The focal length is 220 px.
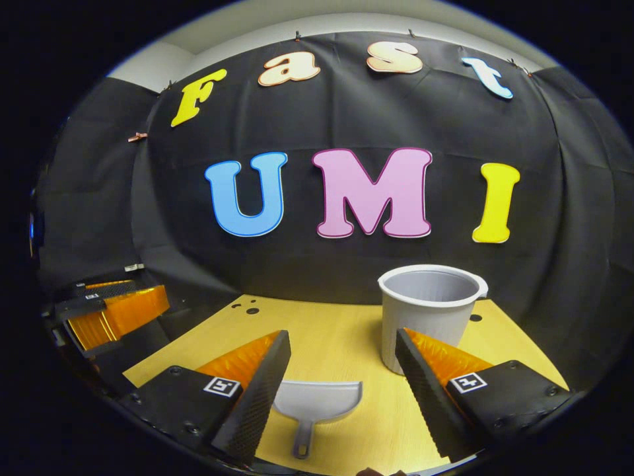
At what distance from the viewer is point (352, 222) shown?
61.9 cm

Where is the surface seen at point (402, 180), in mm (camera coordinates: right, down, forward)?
(238, -186, 542)

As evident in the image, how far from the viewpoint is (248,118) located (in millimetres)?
587

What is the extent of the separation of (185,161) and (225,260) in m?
0.48

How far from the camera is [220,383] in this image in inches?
2.54

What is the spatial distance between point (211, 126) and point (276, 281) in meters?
0.71

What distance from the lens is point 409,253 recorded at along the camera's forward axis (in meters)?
0.60

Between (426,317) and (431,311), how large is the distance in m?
0.02

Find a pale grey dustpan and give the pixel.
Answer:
[317,402]

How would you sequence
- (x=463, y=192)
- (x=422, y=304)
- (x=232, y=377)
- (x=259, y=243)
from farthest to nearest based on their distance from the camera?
(x=259, y=243)
(x=463, y=192)
(x=422, y=304)
(x=232, y=377)

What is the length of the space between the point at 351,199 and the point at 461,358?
555mm

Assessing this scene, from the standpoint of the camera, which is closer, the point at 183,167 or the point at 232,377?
the point at 232,377

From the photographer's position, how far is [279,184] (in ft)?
2.08

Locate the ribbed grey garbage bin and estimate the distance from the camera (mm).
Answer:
(428,311), 287 mm

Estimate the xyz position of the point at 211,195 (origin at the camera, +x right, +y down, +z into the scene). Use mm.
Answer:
(-388, -176, 691)

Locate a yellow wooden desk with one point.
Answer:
[336,330]

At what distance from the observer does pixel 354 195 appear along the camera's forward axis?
59.0cm

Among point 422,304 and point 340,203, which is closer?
point 422,304

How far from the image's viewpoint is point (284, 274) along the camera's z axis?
0.72m

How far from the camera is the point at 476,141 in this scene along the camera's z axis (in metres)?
0.45
